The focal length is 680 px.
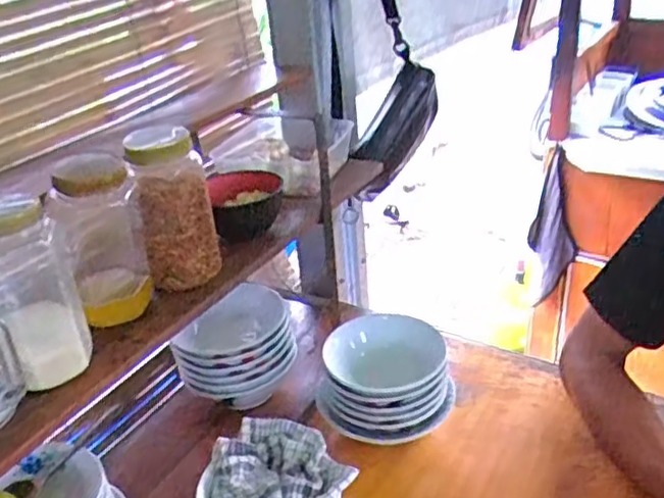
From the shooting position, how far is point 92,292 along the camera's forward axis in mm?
624

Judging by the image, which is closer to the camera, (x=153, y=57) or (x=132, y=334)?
(x=132, y=334)

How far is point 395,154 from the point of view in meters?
1.016

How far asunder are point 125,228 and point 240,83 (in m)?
0.427

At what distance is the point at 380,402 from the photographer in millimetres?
822

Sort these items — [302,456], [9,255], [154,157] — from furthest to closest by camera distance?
[302,456] → [154,157] → [9,255]

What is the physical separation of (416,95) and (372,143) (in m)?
0.108

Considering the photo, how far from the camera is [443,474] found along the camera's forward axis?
0.839 metres

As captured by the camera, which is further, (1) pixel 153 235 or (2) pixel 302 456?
(2) pixel 302 456

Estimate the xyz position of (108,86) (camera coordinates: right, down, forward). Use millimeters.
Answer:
(-276, -201, 843)

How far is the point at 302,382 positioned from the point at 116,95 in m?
0.504

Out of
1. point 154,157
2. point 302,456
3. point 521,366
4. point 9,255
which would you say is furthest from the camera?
point 521,366

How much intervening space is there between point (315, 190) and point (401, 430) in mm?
314

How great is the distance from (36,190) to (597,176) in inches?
52.35

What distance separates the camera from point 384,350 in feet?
2.851

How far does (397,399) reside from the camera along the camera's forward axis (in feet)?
2.697

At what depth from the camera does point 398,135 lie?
0.982m

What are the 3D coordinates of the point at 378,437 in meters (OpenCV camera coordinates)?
(0.057, 0.231, 0.835)

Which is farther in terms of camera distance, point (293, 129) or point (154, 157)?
point (293, 129)

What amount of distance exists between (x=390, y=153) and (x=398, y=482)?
46.4cm

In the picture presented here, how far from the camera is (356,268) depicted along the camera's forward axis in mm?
1127

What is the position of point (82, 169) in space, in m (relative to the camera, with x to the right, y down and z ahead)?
(-0.215, -0.068, 0.588)

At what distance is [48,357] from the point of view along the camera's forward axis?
56.6 centimetres
